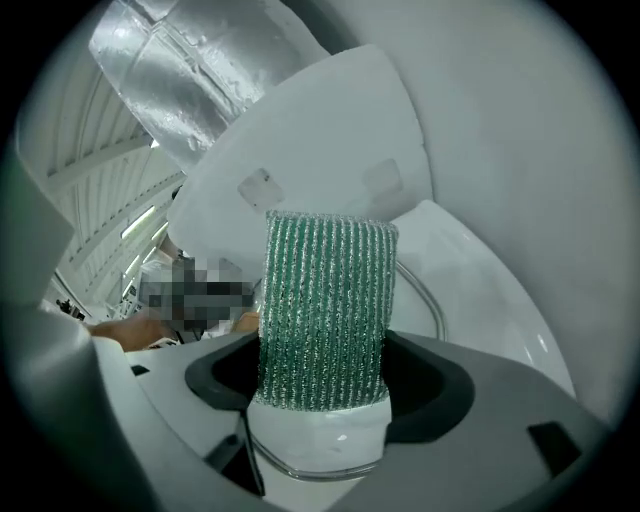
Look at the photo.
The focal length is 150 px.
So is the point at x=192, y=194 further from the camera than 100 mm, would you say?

yes

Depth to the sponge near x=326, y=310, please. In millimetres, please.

73 mm

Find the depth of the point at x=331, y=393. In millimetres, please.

64 mm

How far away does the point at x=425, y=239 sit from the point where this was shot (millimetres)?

163 mm

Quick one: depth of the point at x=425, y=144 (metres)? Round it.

0.17 m

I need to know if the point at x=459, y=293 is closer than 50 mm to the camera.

no

